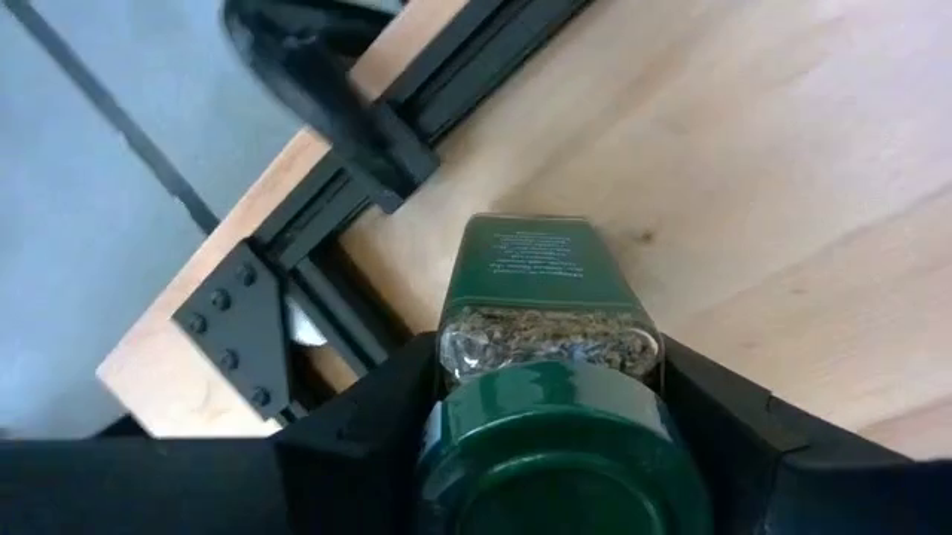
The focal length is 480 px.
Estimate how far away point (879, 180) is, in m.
0.130
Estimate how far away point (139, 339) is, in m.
0.250
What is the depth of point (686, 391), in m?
0.082
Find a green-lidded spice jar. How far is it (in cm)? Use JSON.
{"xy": [543, 305], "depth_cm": 9.0}
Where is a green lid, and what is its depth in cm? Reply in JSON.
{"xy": [557, 458], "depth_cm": 6.3}
